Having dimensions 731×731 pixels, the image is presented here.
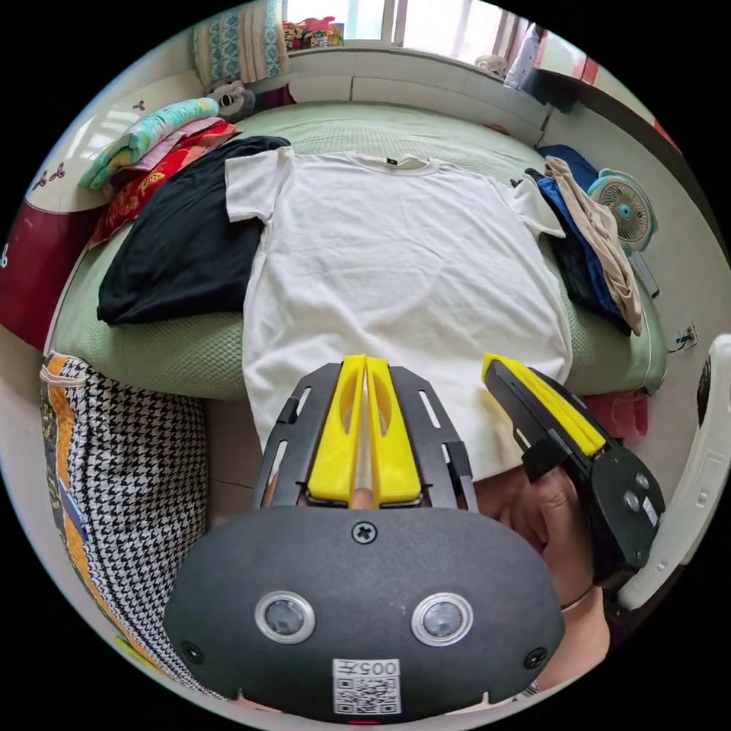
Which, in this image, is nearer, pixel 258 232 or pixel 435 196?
pixel 258 232

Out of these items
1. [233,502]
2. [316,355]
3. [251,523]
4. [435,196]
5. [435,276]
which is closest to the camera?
[251,523]

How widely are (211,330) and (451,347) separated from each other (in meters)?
0.305

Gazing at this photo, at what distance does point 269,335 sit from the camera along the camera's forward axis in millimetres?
240

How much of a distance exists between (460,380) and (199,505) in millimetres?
823

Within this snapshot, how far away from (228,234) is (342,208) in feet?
0.585

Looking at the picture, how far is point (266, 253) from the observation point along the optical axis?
25.1cm

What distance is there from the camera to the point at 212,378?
0.810 ft

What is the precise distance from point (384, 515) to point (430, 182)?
0.501 m

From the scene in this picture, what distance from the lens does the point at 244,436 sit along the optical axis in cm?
62.2

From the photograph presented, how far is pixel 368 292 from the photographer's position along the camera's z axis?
248mm

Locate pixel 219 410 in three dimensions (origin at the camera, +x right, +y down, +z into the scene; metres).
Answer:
(-0.516, 0.139, 0.633)

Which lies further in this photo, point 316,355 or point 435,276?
point 435,276

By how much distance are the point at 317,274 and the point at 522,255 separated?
0.339 meters

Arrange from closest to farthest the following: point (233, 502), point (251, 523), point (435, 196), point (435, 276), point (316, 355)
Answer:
1. point (251, 523)
2. point (316, 355)
3. point (435, 276)
4. point (435, 196)
5. point (233, 502)

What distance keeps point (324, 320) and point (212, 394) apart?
0.203 metres

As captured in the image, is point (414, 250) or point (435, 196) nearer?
point (414, 250)

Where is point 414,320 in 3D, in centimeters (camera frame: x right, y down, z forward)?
(5.4, -5.8, 24.1)

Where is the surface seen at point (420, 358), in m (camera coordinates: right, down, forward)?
(0.058, -0.014, 0.233)

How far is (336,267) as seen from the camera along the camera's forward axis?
0.840 ft

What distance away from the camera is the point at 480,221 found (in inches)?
11.56

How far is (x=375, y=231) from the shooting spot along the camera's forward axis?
0.274 m

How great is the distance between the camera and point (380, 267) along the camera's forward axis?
10.12 inches
